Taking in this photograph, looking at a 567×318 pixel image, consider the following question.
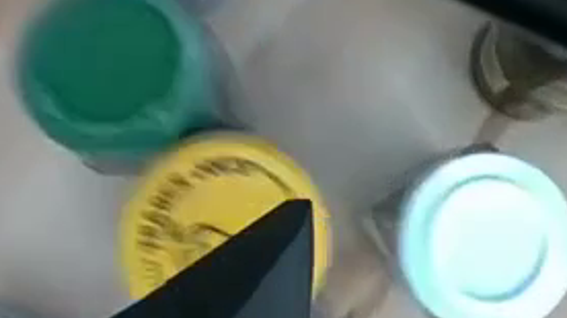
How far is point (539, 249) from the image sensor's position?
159 mm

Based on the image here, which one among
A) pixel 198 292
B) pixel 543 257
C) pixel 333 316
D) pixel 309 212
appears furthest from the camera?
pixel 333 316

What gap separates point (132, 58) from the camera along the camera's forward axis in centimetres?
16.8

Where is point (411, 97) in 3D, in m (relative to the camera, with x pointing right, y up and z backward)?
(0.054, 0.025, -0.271)

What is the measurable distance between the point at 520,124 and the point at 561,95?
0.209ft

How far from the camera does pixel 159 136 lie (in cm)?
16.7

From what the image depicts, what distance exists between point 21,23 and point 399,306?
0.19 m

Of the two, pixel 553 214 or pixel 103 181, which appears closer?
pixel 553 214

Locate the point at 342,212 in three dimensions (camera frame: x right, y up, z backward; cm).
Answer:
(2.5, -2.1, -27.0)

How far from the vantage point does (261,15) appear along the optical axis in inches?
10.81

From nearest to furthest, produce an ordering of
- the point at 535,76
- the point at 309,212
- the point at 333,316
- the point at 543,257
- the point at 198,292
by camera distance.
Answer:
the point at 198,292
the point at 309,212
the point at 543,257
the point at 535,76
the point at 333,316

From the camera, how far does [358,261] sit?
0.27 meters

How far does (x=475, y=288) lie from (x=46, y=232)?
0.18 metres

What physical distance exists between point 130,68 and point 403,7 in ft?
0.47

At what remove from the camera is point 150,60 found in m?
0.17

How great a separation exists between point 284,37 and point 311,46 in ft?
0.04

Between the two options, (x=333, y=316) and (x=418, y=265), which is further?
(x=333, y=316)

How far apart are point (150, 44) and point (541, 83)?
122 millimetres

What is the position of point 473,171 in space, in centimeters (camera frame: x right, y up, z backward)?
(4.8, -0.3, -16.3)

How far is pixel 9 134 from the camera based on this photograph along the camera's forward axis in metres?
0.28

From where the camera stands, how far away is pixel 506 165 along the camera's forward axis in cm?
16.2

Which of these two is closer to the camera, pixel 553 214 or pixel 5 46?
pixel 553 214

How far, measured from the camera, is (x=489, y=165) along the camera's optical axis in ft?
0.53
